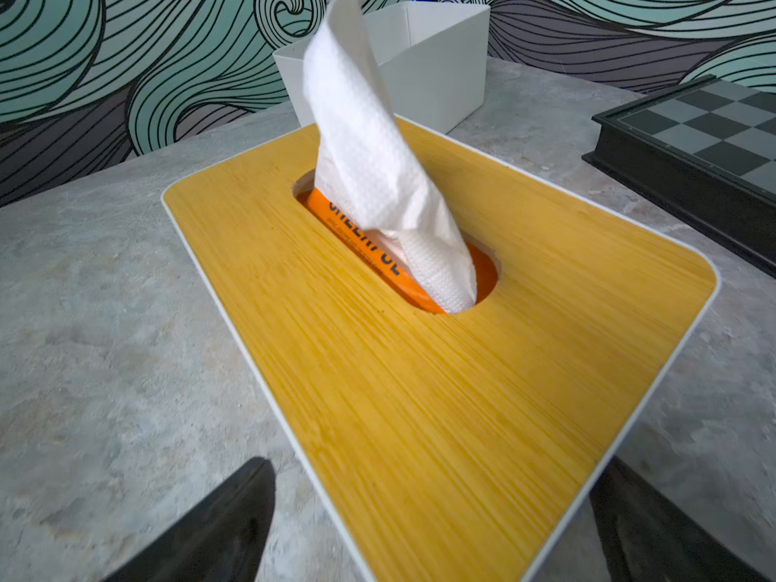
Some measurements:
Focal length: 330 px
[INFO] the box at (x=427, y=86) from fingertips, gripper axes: 0.1 inches left, then 4.3 inches up, then 12.5 inches forward
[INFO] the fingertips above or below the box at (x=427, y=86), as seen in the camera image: below
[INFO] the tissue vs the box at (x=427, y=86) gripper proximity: the tissue
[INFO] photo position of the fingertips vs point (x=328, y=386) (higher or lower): lower
